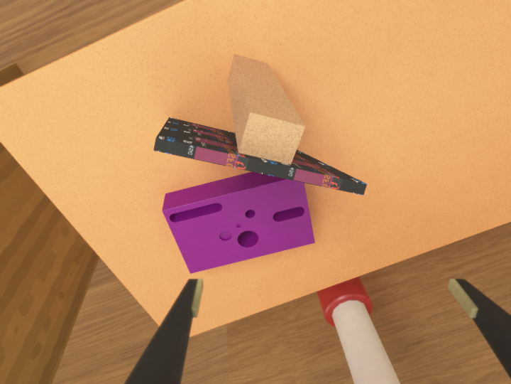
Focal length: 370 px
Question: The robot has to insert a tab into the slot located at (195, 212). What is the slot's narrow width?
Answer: 1.5cm

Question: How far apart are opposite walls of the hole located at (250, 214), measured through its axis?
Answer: 1.4cm

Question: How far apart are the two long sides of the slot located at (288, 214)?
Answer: 1.7cm

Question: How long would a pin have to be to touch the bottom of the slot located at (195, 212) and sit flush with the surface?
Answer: 1.7cm

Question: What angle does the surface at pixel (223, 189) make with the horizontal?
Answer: 90 deg

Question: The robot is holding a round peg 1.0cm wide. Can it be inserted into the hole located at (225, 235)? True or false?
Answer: true

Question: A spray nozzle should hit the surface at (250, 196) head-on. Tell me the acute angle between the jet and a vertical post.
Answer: 0 deg

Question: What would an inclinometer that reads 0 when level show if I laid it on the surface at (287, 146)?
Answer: 0 deg

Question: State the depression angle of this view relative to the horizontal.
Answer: 58 deg

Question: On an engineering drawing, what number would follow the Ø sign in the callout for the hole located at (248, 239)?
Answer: 3.0cm

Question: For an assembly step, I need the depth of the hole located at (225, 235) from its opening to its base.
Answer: 0.4cm

